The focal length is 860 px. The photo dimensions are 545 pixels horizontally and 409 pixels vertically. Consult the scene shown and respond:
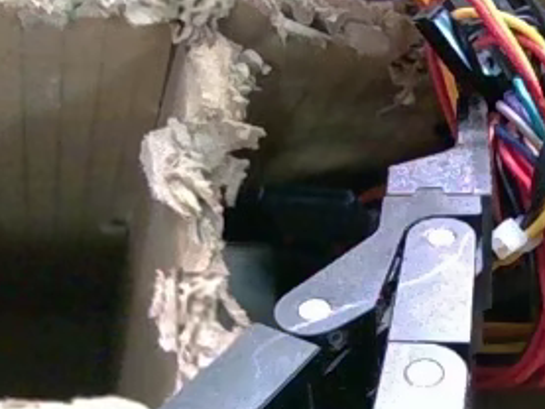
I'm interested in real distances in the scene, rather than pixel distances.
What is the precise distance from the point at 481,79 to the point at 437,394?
0.235 ft

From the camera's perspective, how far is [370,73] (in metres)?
0.20

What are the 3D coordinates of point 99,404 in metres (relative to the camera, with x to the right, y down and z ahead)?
(-0.026, 0.031, 0.150)

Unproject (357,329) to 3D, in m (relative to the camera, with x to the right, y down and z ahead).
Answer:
(0.010, 0.014, 0.100)

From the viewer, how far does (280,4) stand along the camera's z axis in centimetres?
17.9

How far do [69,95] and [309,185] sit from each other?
0.07m

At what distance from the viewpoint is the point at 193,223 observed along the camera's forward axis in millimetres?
160

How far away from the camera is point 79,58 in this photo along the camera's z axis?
18.0cm

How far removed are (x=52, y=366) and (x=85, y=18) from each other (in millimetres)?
160

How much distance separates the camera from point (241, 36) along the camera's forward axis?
0.18 meters

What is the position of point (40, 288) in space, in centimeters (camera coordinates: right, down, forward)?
(-6.8, 2.4, 28.5)

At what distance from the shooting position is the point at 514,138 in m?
0.14

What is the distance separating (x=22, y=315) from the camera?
0.30 meters

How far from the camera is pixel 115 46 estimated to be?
0.18m

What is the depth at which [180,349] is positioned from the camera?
0.15 meters
